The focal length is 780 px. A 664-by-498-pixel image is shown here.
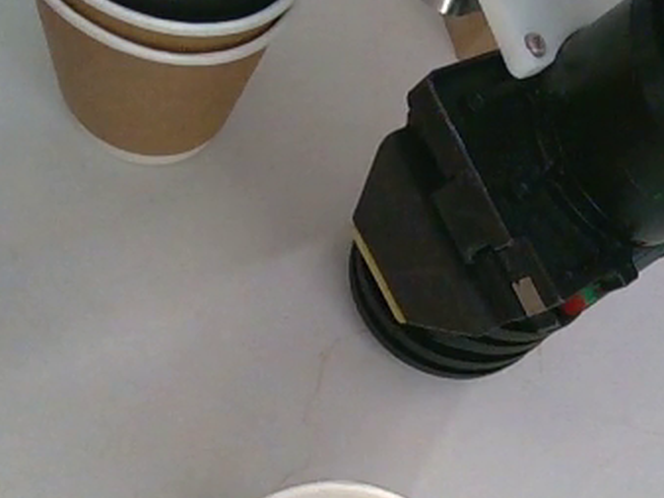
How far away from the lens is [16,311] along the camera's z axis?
0.952 ft

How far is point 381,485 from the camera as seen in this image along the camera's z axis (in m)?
0.30

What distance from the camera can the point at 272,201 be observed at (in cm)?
33.6

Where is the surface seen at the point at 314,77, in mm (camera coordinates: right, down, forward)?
(-7, -77, 366)

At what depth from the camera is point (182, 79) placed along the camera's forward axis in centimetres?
25.9

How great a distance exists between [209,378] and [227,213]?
70 millimetres

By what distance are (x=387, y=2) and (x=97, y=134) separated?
16.1 centimetres

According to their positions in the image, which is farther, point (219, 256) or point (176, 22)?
point (219, 256)

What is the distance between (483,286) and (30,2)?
235mm

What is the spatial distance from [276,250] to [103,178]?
0.07 metres

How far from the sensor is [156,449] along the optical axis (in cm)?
28.4

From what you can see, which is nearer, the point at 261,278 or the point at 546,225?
the point at 546,225

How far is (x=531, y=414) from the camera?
13.09 inches

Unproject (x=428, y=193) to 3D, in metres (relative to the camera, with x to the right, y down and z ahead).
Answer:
(0.026, -0.015, 0.210)

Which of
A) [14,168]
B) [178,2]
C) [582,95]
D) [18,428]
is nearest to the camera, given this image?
[582,95]

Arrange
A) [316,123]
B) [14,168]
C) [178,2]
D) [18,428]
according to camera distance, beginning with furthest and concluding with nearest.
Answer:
[316,123] → [14,168] → [18,428] → [178,2]

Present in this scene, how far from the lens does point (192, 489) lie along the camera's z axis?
0.28 meters

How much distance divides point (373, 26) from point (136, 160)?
13.7 cm

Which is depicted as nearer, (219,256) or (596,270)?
(596,270)

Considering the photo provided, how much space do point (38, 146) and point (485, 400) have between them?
0.677 ft

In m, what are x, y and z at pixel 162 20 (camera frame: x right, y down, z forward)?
(-0.046, -0.062, 0.228)

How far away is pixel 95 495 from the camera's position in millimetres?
273

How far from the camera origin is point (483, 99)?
0.18 metres
